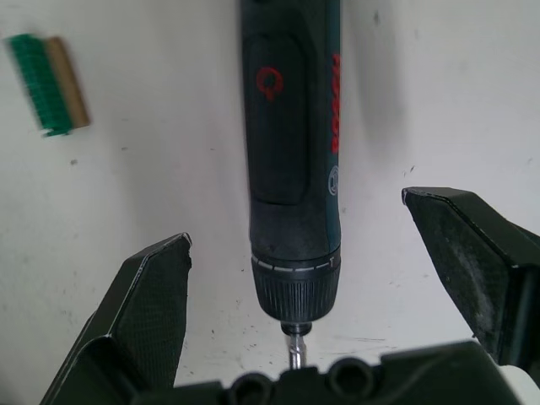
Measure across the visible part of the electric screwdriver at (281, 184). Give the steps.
True span ≈ 2.7 cm
Edge pixels: (250, 184), (337, 184)
Span in pixels = 337 − 250 = 87 px
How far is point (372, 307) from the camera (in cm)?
13.5
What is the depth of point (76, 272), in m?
0.176
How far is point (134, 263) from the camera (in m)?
0.080
